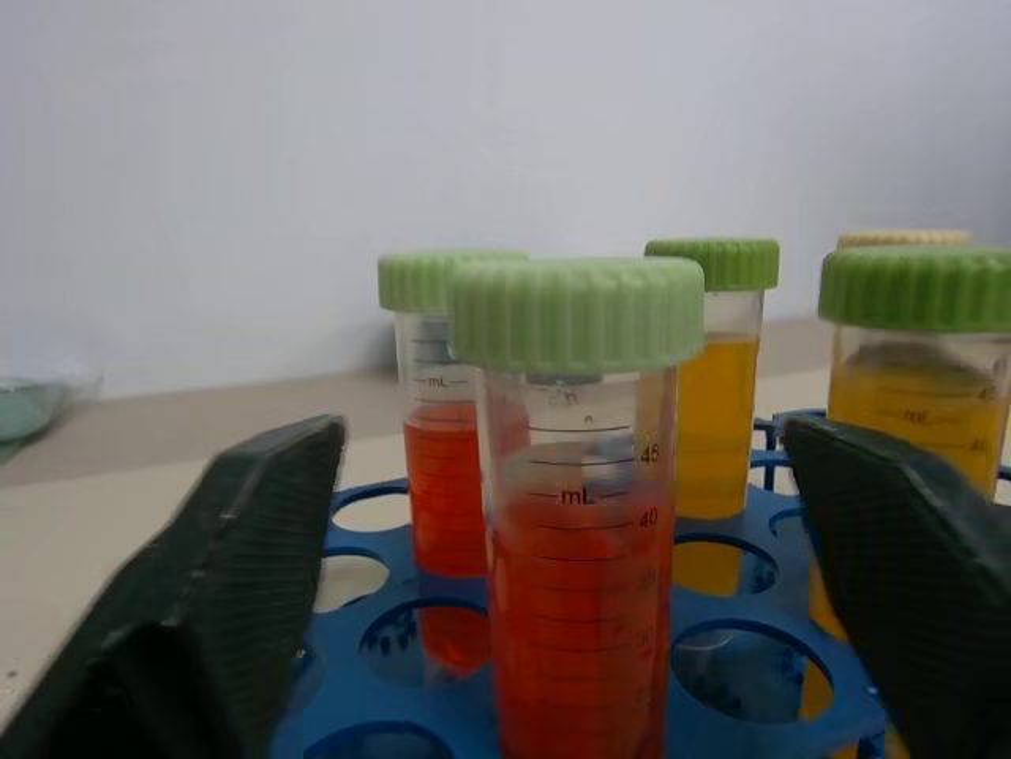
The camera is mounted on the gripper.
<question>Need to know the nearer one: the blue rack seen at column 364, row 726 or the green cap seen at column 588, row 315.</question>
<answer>green cap</answer>
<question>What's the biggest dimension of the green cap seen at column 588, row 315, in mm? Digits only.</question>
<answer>36</answer>
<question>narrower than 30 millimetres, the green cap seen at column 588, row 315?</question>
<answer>Yep.</answer>
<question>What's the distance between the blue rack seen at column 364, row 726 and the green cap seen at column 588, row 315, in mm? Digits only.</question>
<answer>91</answer>
